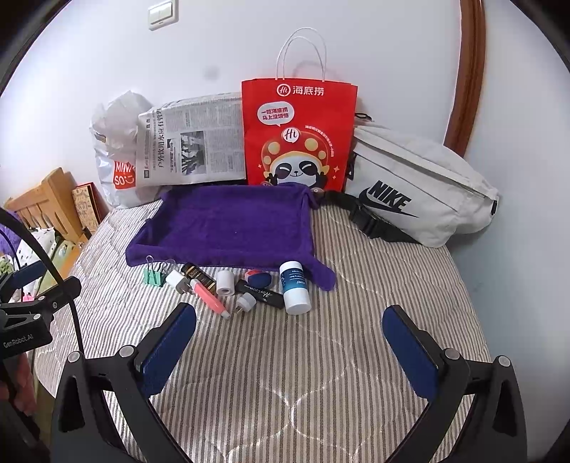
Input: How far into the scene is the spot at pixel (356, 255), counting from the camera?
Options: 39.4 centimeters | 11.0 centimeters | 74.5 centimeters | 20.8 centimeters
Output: 39.4 centimeters
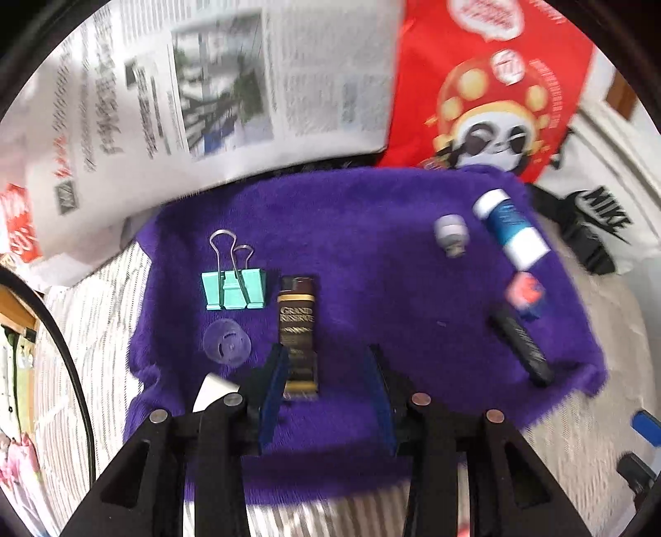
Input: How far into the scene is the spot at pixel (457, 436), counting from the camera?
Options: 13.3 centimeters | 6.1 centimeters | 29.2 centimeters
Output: 6.1 centimeters
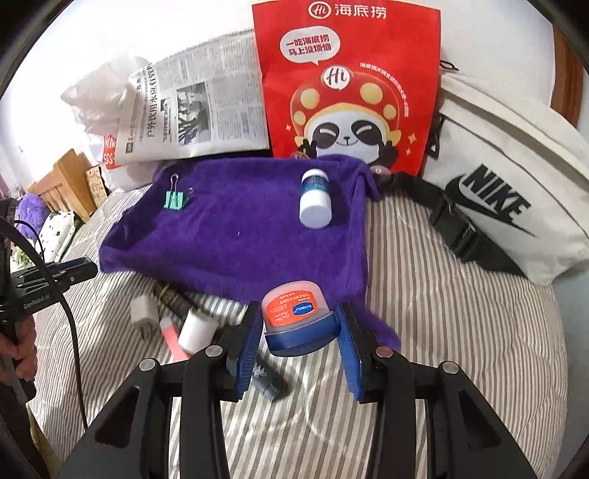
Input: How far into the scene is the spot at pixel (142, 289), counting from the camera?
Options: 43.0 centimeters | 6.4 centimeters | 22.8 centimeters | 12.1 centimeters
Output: 22.8 centimeters
